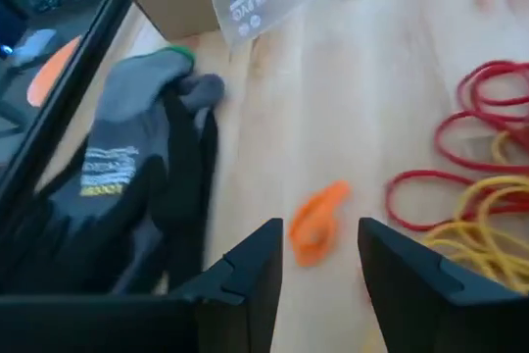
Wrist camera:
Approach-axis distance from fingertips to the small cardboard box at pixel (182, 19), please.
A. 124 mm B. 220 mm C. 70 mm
B
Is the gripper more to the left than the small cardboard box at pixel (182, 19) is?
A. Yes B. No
B
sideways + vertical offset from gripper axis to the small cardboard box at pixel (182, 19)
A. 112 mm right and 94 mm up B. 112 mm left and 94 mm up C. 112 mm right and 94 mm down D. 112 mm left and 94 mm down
B
